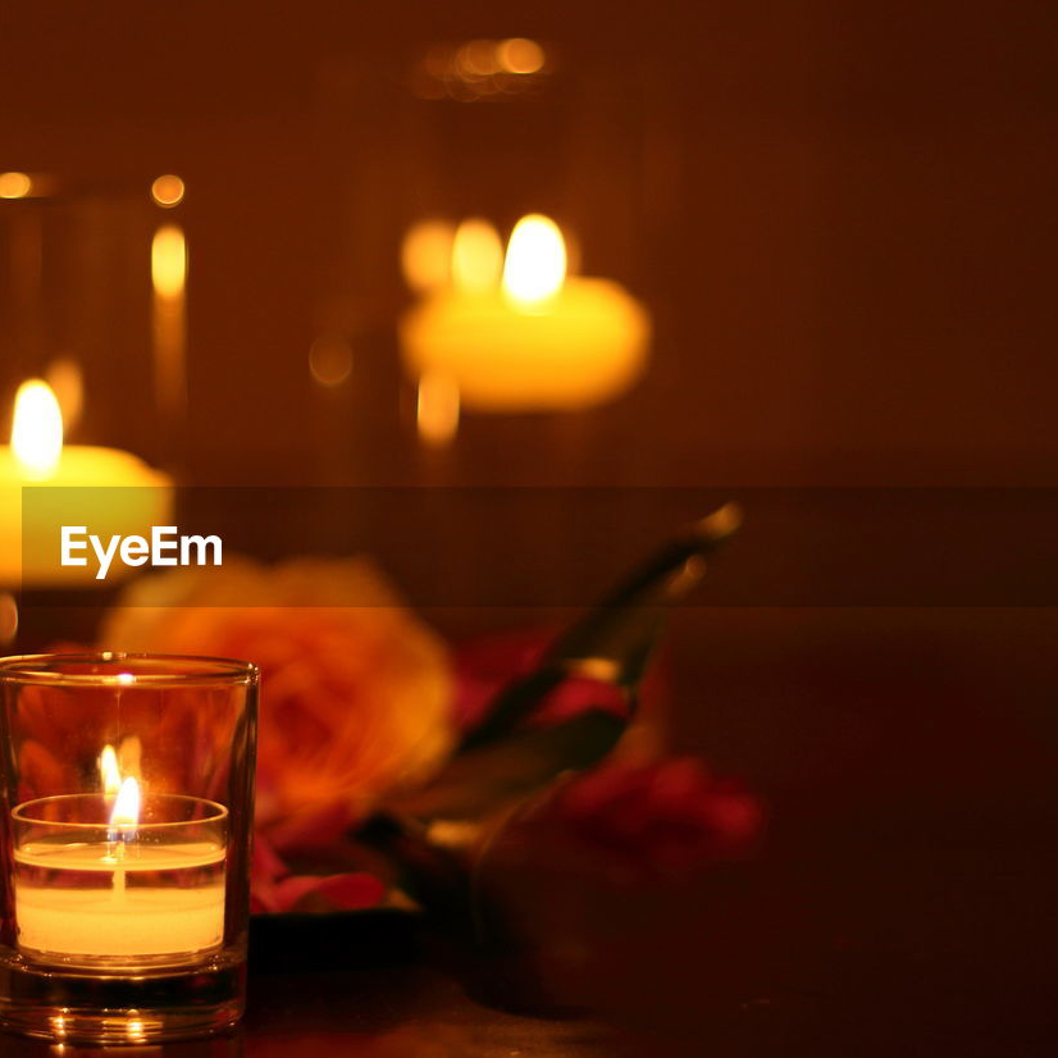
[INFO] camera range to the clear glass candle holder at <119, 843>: 53.3 centimeters
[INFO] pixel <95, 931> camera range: 52.5 centimeters
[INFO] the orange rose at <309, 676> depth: 65.1 centimeters
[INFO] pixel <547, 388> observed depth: 87.0 centimeters
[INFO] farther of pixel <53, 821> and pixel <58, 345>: Pixel <58, 345>
